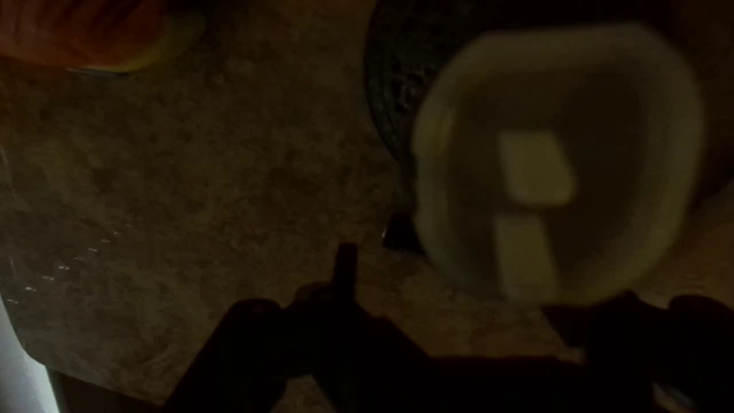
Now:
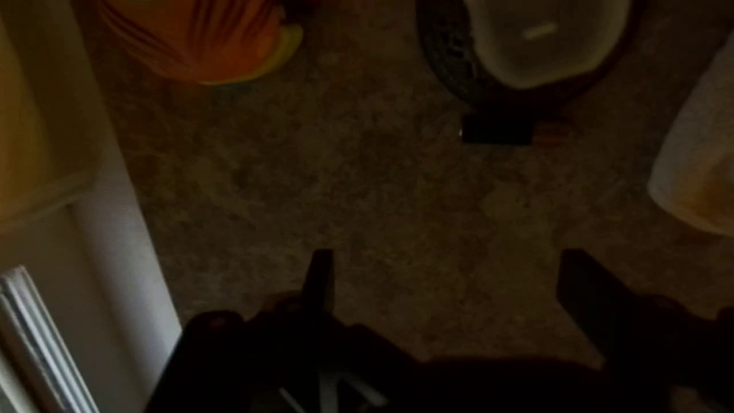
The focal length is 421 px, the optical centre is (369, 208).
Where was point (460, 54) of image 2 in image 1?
[411, 115]
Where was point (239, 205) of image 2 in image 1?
[99, 210]
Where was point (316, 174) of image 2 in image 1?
[204, 200]
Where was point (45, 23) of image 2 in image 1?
out of view
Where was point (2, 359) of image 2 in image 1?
out of view
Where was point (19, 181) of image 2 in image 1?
out of view
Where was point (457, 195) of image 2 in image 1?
[374, 268]
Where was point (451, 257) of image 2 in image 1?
hidden
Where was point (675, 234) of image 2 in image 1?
hidden
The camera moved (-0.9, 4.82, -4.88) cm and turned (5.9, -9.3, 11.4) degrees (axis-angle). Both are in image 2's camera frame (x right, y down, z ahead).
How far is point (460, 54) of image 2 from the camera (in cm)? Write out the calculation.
Match in image 1: (411, 115)
Lens distortion: small
Without the rotation = (411, 115) rotated by (-5.9, 9.3, -11.4) degrees = (465, 144)
Shift in y = 144 - 54 = 90 px
Pixels from centre = 144 - 208 = -64 px
Depth = (focal length · move down - pixels from centre · move ahead) / shift = (421 · 4.82 - (-64) · (-4.88)) / 90 = (2029.22 - 312.32) / 90 = 1716.9 / 90 = 19.1 cm
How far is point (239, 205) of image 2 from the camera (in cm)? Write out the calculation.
Match in image 1: (99, 210)
Lens distortion: small
Without the rotation = (99, 210) rotated by (-5.9, 9.3, -11.4) degrees = (194, 295)
Shift in y = 295 - 205 = 90 px
Pixels from centre = 295 - 208 = 87 px
Depth = (focal length · move down - pixels from centre · move ahead) / shift = (421 · 4.82 - 87 · (-4.88)) / 90 = (2029.22 - (-424.56)) / 90 = 2453.78 / 90 = 27.3 cm
